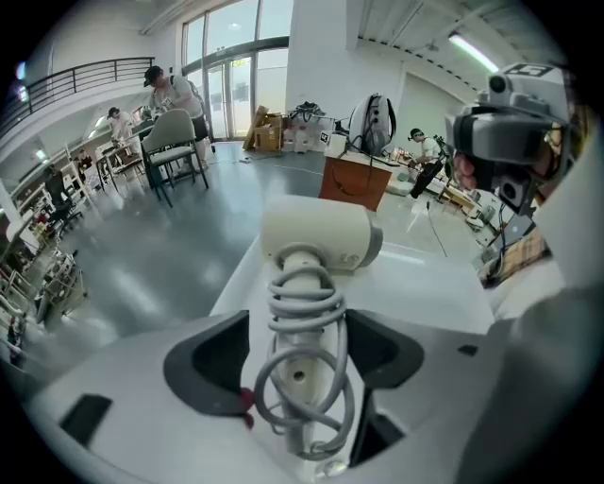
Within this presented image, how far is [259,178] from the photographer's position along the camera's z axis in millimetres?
1514

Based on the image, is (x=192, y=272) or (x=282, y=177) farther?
(x=282, y=177)

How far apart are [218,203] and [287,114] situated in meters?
2.402

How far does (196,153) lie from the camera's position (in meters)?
1.060

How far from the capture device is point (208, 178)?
148.4 cm

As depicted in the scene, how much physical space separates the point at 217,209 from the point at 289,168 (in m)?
1.176

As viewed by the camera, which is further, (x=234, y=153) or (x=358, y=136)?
(x=234, y=153)

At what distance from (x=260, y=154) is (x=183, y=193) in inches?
62.17

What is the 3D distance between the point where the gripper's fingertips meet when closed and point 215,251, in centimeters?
82.3

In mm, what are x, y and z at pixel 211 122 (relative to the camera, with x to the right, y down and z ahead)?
(-2488, -3394, 2940)

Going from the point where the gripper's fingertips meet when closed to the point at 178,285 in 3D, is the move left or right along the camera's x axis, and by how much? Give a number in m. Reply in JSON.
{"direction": "left", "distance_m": 0.633}

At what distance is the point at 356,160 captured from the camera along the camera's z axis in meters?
0.663

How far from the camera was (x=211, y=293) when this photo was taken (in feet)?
1.956

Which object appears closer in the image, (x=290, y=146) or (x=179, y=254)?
(x=179, y=254)

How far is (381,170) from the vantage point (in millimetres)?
657

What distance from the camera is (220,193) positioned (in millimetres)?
1229

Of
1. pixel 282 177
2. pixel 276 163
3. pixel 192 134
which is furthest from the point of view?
pixel 276 163

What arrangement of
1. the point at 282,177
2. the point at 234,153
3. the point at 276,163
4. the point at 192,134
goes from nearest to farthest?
the point at 192,134
the point at 282,177
the point at 276,163
the point at 234,153

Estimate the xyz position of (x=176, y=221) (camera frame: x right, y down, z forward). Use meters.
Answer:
(-0.979, -0.157, 0.913)

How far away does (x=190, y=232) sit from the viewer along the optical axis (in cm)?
85.3

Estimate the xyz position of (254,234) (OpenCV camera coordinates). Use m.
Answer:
(-0.291, -0.042, 0.892)

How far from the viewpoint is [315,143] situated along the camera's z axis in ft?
8.180

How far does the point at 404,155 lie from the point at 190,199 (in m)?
3.498

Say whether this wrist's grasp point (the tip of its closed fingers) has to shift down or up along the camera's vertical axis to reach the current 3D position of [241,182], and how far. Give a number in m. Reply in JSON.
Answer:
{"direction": "up", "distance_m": 0.685}

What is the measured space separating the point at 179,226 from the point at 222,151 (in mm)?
2481

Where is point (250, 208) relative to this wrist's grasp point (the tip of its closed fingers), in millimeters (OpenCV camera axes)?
(-399, -318, 980)

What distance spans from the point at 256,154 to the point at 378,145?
2286 millimetres
